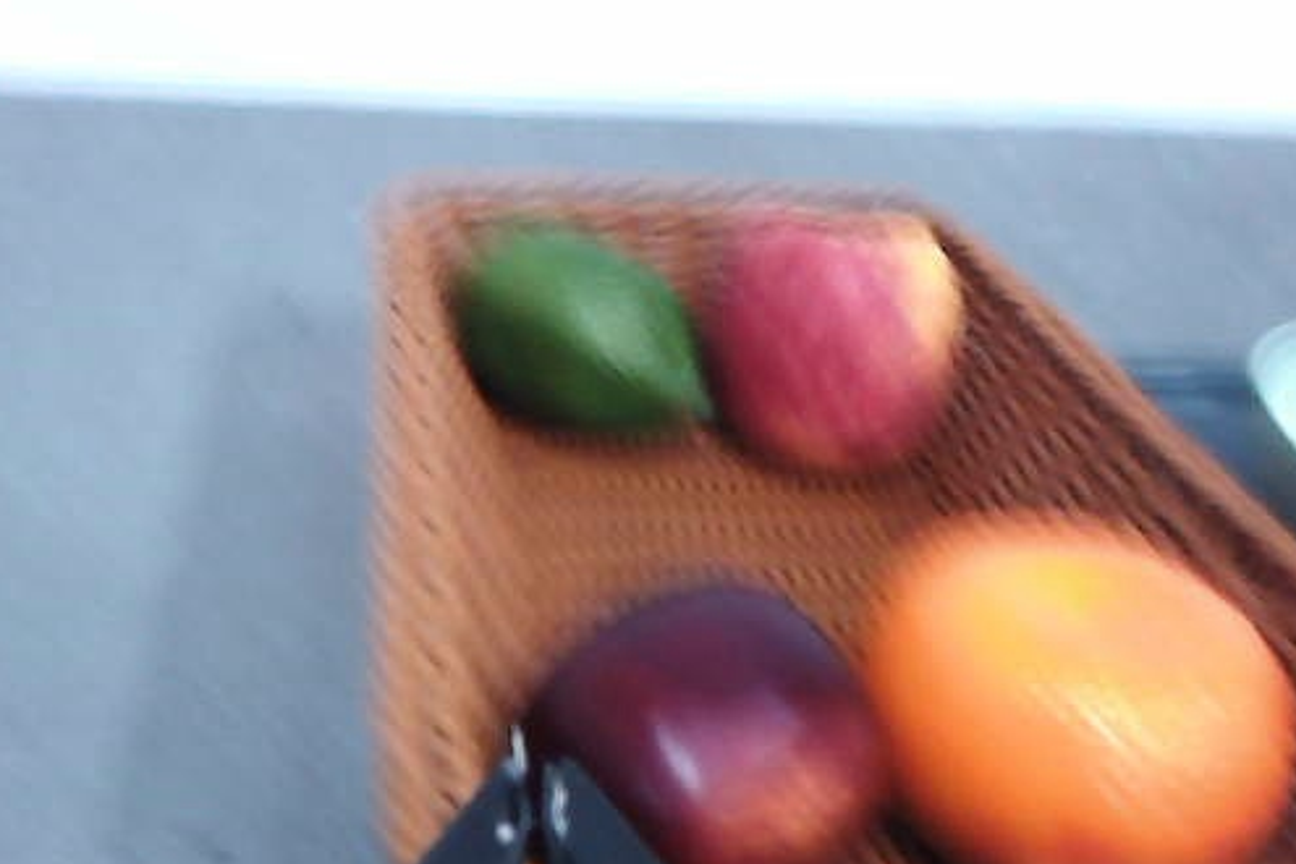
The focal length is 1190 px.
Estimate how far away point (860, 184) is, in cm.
62.8
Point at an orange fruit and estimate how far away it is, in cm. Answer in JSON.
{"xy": [1093, 723], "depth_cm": 20.6}
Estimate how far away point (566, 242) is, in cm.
36.4
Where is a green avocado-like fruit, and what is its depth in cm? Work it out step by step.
Position in the image: (574, 331)
Opposite edges: (459, 328), (692, 328)
Size in pixels = 692 − 459 = 233 px
Real size ≈ 7.1 cm
Distance from the camera = focal length × real size / size in pixels = 1190 × 7.1 / 233 = 36.3 cm
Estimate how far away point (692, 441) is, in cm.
37.6
